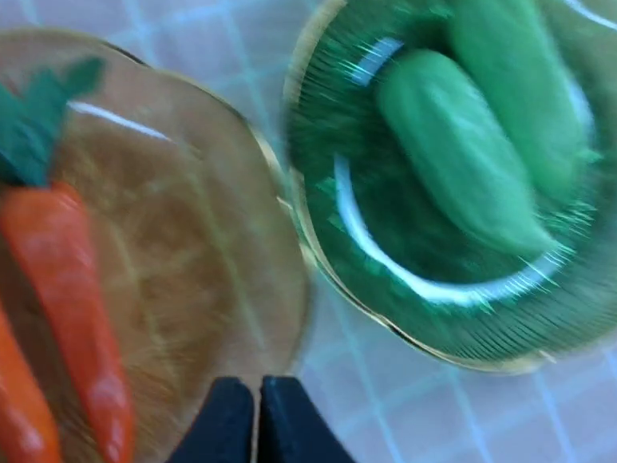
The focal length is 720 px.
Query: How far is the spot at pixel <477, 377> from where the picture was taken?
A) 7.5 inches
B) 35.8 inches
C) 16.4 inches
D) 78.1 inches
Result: C)
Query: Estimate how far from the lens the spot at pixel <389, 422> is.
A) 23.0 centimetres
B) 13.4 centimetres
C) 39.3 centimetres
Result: C)
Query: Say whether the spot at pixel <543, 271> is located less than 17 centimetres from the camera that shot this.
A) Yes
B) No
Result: B)
